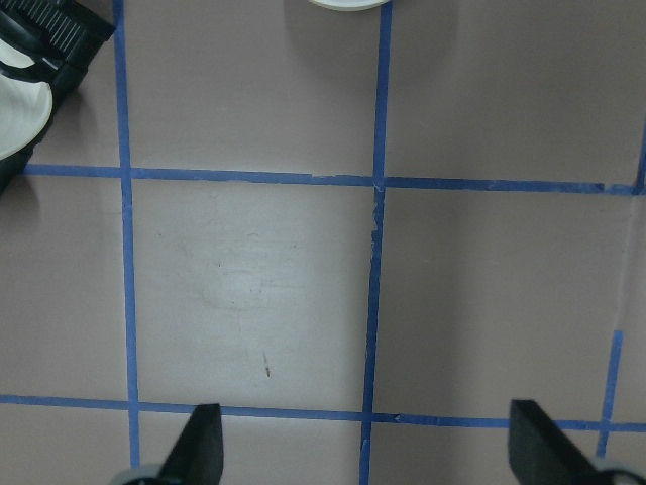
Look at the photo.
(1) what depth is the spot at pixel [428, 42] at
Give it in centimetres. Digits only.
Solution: 41.5
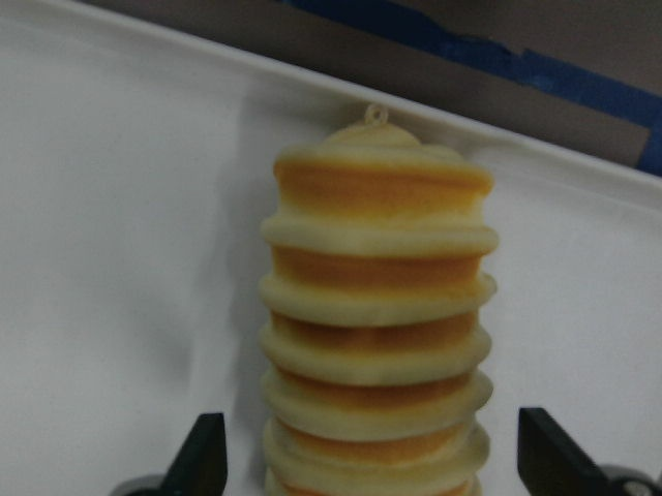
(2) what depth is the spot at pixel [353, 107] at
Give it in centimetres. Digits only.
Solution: 14.3
